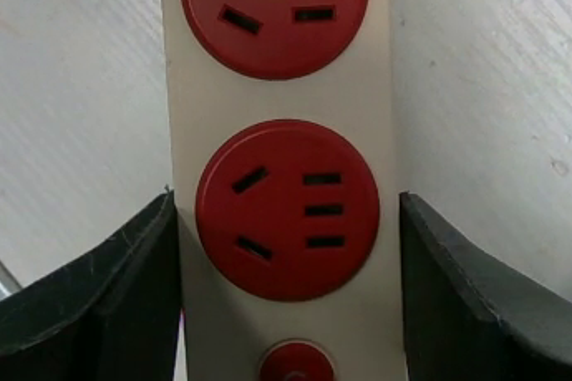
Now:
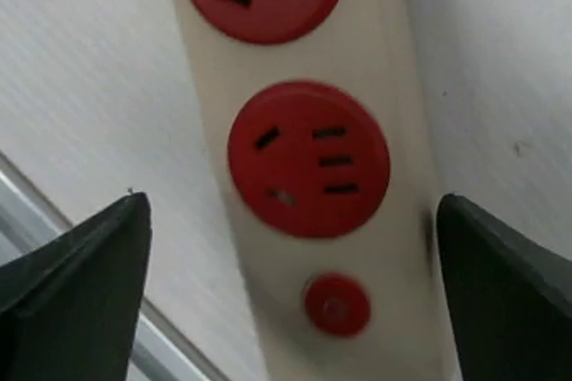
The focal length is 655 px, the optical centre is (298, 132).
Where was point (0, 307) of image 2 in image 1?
on the gripper
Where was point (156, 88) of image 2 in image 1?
hidden
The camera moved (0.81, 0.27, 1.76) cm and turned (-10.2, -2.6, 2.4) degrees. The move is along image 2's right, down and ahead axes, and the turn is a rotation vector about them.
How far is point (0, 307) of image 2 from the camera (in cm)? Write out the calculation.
Same point in image 1: it moves with the camera, so can't triangulate
Estimated depth ≈ 8.2 cm
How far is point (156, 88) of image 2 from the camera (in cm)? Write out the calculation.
Same point in image 1: hidden, so can't triangulate
Estimated depth ≈ 18.0 cm
